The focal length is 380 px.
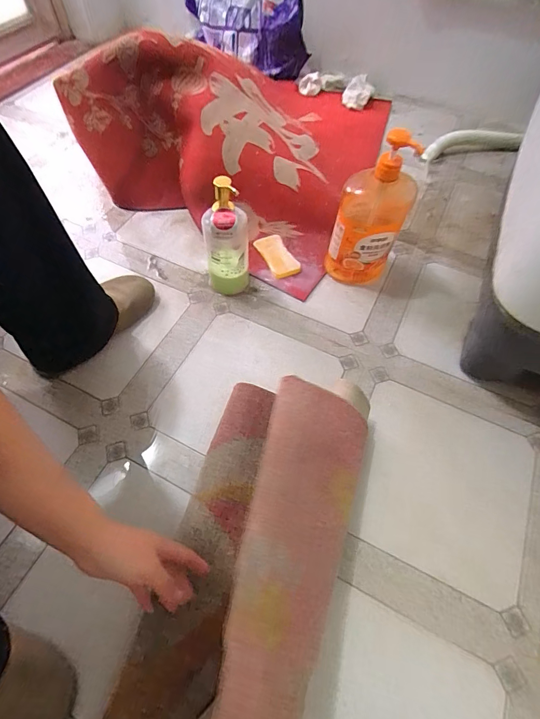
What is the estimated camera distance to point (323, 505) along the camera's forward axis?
0.442m

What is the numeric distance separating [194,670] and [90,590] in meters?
0.164

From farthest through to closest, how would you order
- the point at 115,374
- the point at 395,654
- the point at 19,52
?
1. the point at 19,52
2. the point at 115,374
3. the point at 395,654

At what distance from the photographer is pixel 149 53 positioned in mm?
742

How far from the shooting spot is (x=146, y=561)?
359 millimetres

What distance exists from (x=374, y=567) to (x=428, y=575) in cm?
6.7

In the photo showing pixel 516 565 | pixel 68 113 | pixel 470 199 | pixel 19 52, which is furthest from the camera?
pixel 19 52

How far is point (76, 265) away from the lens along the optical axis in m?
0.508

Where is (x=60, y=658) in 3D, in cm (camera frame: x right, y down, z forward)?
(-23.6, 33.5, 43.0)

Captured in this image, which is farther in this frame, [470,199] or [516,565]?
[470,199]

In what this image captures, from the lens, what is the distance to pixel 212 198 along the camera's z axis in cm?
80.8

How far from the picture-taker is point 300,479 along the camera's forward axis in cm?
43.1

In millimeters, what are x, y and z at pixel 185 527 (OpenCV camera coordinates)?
(-103, 203, 464)

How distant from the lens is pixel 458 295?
72.4 cm

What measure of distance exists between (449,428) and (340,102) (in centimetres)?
94.8

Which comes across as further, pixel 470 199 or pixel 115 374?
pixel 470 199

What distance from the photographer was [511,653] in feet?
1.487

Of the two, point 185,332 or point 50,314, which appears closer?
point 50,314

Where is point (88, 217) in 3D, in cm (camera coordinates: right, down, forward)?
(-39.5, -30.9, 80.8)

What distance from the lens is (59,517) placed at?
334 millimetres

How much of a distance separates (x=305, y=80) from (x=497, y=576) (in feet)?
4.105

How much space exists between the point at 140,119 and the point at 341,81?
587mm

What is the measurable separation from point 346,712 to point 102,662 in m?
0.275
